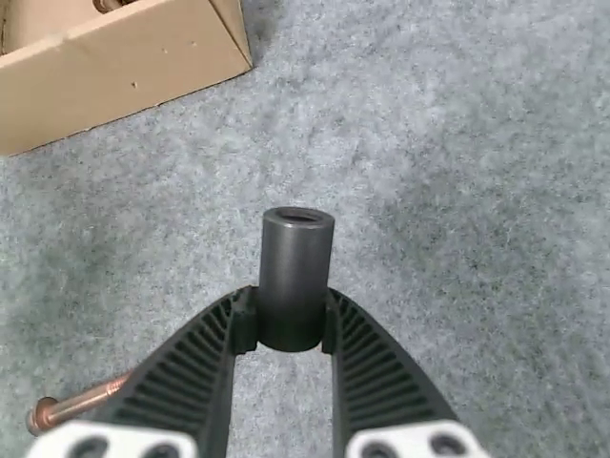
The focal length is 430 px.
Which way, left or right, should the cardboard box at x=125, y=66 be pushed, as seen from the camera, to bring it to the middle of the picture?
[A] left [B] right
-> B
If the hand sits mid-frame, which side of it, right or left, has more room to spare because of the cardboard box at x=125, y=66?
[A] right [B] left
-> A
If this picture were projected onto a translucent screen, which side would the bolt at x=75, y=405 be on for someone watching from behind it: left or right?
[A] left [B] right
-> B
